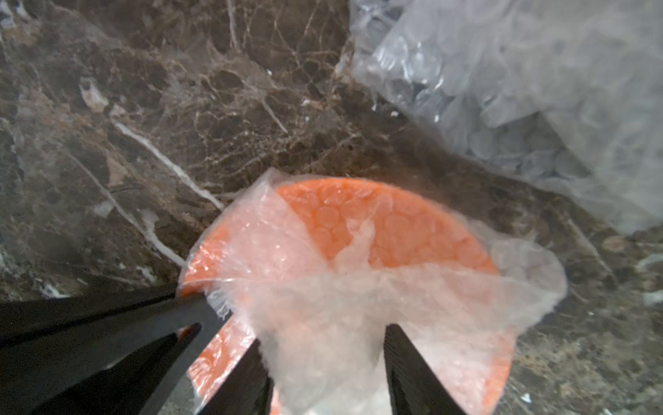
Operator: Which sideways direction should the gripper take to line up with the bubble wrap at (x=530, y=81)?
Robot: right
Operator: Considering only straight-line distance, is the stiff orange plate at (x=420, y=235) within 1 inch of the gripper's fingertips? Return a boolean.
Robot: false
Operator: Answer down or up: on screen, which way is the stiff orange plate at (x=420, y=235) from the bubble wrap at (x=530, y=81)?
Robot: down
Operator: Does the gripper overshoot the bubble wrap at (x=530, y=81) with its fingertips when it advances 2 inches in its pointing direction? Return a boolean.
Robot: true
